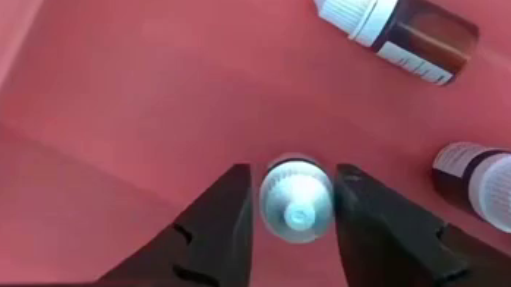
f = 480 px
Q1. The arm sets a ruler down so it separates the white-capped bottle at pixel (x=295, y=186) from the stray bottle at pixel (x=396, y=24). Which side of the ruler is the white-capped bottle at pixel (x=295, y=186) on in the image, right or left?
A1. left

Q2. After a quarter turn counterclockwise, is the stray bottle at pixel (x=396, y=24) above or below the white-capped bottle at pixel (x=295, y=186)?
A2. above

